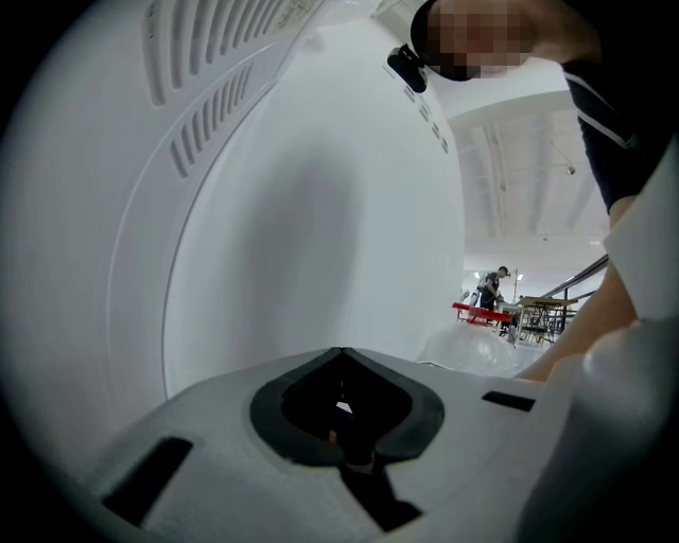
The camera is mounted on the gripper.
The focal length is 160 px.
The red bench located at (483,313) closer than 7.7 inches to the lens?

No.

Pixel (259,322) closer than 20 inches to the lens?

Yes.

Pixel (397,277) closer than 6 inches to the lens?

No.

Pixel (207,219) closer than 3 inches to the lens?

No.

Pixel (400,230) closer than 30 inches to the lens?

Yes.

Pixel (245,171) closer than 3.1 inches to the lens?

No.

